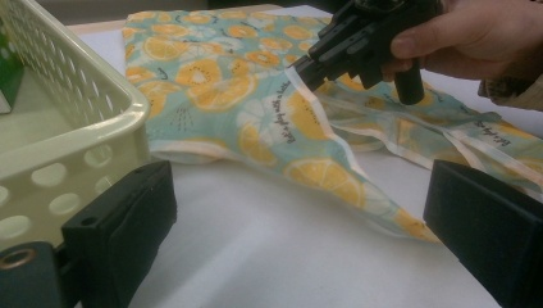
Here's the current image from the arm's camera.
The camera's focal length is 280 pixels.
Q1. How far away does the spot at column 518, row 19 sit from the point where this was shot? [mm] Leave out the unit.
A1. 192

Q2. What distance is the spot at column 443, row 267 from the camera at? [mm] Leave out the unit.
A2. 166

Q3. Give the depth of the spot at column 282, row 222 relative to the camera. [mm] Leave out the unit.
A3. 174

